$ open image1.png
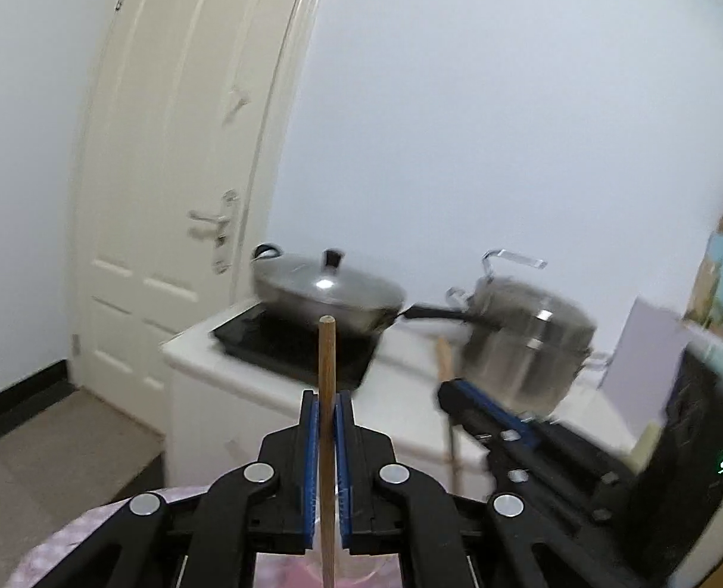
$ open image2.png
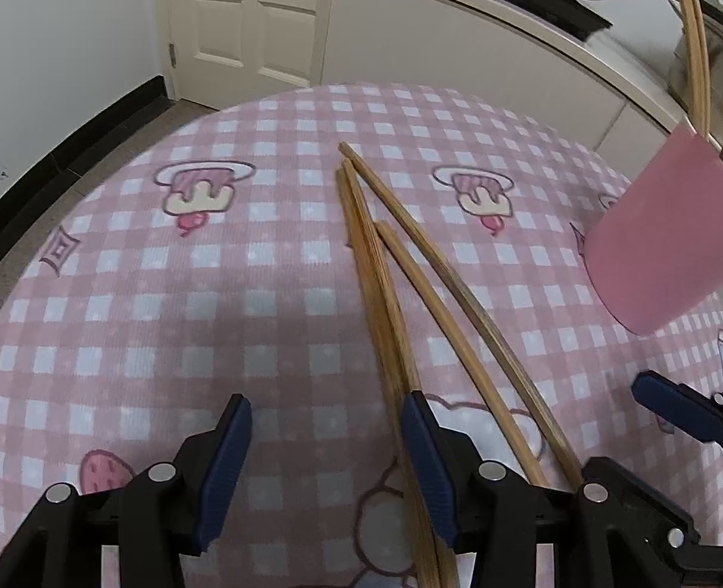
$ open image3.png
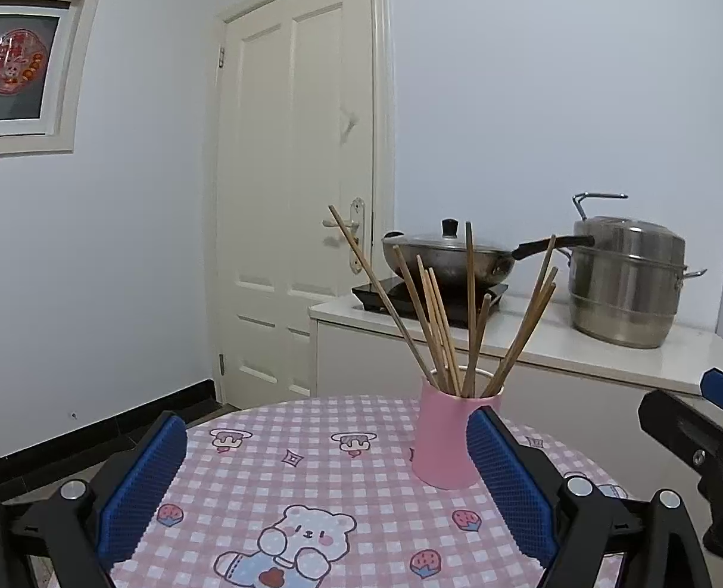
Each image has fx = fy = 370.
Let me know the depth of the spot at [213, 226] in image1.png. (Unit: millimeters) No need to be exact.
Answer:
1038 millimetres.
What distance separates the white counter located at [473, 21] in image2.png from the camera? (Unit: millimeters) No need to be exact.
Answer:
316 millimetres.
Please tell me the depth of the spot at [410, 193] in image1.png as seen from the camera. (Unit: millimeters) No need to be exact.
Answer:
923 millimetres.
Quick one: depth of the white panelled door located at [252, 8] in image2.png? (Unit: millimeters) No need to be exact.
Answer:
855 millimetres.
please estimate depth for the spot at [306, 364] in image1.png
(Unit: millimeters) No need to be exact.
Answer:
603 millimetres.
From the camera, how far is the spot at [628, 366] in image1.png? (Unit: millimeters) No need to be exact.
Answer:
820 millimetres.
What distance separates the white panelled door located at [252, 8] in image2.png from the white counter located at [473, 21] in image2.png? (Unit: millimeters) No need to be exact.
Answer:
914 millimetres.
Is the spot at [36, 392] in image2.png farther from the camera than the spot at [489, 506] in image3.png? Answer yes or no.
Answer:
No.
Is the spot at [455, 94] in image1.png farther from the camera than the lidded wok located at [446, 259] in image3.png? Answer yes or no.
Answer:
Yes.
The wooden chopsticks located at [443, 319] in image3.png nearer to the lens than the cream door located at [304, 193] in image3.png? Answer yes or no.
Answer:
Yes.
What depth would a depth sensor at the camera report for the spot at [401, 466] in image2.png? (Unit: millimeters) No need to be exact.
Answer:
120 millimetres.
